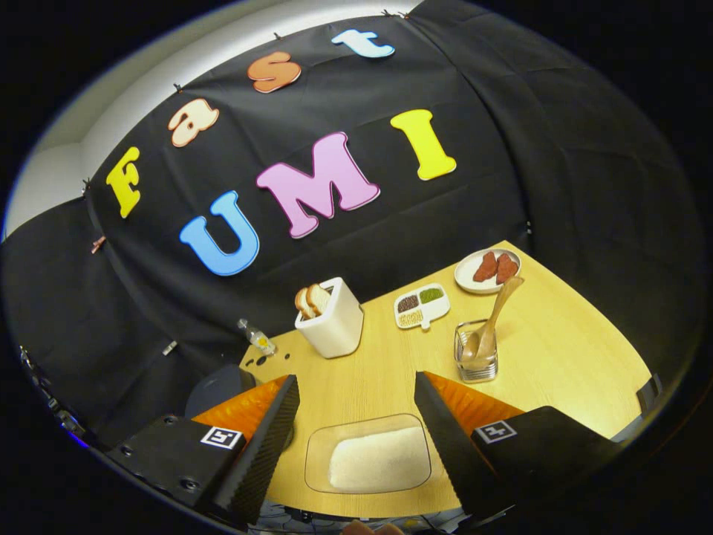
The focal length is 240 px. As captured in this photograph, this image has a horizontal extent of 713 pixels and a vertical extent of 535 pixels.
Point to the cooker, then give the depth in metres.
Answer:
(219, 386), 0.420 metres

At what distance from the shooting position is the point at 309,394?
531 mm

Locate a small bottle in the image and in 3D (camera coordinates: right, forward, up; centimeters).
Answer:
(256, 338), at (-35.1, 74.8, -28.1)

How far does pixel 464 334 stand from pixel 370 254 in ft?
1.701

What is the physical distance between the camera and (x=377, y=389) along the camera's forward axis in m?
0.459

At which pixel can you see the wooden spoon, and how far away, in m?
[496, 308], 0.325 m

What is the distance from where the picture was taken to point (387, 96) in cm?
61.0

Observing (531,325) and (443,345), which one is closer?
(531,325)

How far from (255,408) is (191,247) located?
94.3 cm

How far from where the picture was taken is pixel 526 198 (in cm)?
74.5

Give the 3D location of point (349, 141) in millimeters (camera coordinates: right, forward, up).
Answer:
(-21, 683, 472)

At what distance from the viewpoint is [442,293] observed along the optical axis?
2.070 ft

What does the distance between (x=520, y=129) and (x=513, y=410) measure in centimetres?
97.9

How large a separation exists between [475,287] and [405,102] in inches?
28.63

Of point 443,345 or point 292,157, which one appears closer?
point 443,345

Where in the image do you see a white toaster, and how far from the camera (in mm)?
[333, 327], 580 mm

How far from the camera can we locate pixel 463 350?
367mm

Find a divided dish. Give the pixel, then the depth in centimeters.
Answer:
(422,306), 62.4 centimeters

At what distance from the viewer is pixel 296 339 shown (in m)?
0.811

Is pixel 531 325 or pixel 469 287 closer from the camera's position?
pixel 531 325

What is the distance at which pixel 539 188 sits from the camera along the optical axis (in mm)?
658

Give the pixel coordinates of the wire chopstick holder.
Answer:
[477,362]

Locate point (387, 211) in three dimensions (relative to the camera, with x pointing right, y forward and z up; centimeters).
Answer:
(10.5, 78.6, 21.7)
